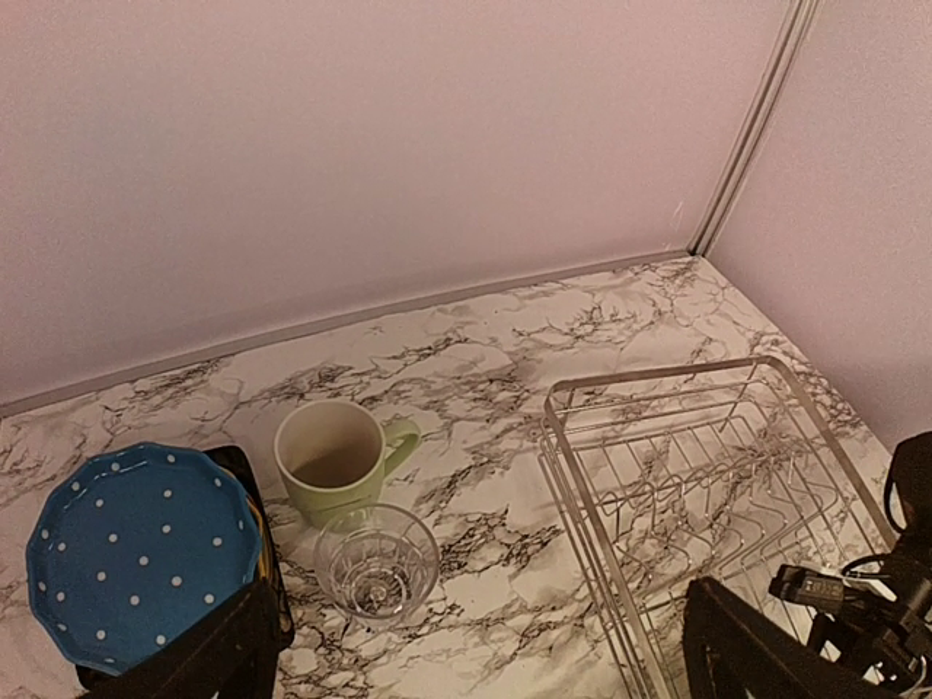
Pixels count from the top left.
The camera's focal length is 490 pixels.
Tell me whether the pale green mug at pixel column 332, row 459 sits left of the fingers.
Yes.
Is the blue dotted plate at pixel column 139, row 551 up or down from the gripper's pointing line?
Down.
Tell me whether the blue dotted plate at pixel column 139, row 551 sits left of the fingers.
Yes.
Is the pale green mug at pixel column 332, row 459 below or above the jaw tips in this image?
Above.
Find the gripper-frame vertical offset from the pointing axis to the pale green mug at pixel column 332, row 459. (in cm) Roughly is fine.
15 cm down.
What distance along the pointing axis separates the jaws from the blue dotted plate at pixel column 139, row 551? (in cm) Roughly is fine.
About 14 cm.
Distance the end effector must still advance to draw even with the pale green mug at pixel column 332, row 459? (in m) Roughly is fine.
About 0.26 m.
